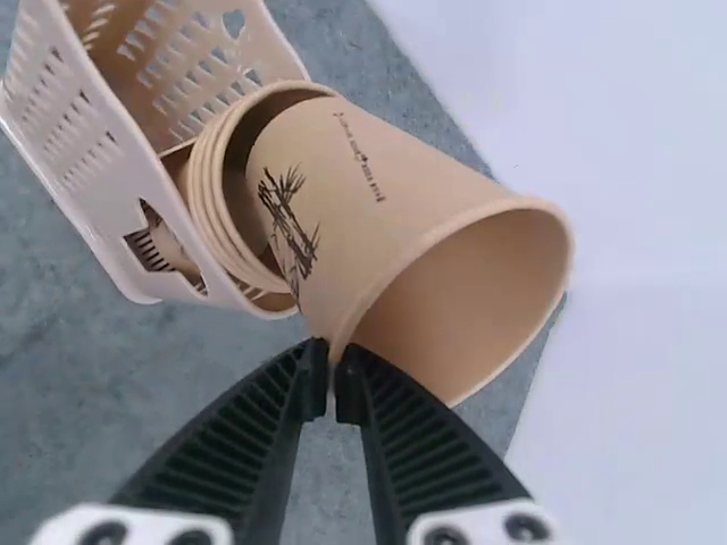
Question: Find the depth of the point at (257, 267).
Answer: 181 mm

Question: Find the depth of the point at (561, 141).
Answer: 488 mm

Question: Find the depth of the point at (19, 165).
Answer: 276 mm

